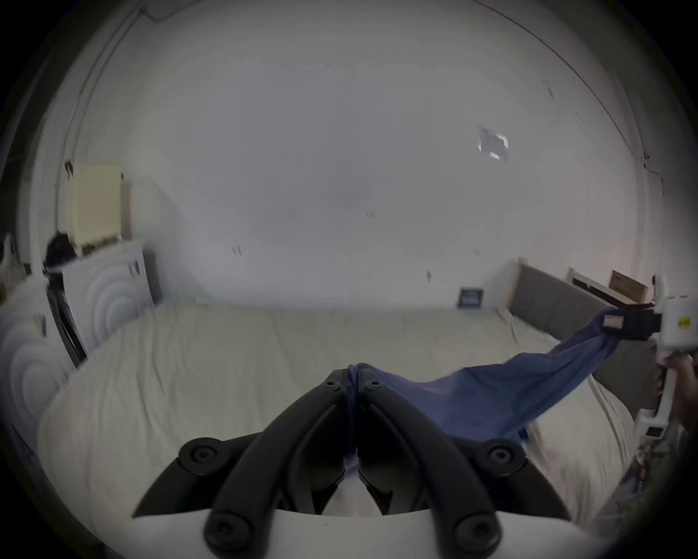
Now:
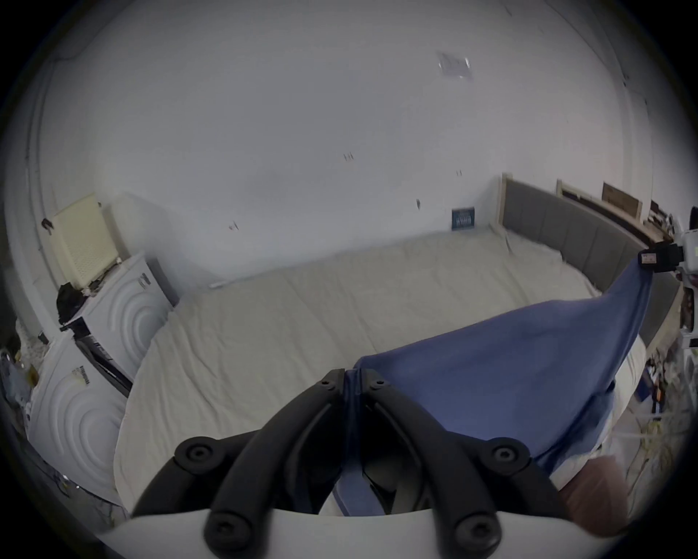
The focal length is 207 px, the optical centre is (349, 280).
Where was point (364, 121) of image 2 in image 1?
[393, 178]
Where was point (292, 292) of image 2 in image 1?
[273, 336]
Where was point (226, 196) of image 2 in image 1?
[238, 215]
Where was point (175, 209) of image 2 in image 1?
[186, 210]
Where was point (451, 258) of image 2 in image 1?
[451, 339]
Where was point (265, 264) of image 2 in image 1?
[256, 297]
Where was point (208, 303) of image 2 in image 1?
[185, 316]
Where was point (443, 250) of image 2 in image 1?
[444, 329]
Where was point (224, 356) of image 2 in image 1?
[180, 378]
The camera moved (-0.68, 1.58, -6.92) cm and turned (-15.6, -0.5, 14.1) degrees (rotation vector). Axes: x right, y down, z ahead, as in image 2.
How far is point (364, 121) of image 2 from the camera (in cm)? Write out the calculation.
In image 1: (393, 178)
Lens distortion: too large to triangulate
Depth by eye ≈ 76.7 cm
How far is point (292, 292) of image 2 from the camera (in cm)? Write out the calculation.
In image 1: (273, 336)
Lens distortion: small
With the camera's turn undone = (273, 336) rotated by (15.6, 0.5, -14.1) degrees = (287, 294)
Shift in x = 287 − 292 = -5 px, too small to triangulate
Depth by eye ≈ 81.1 cm
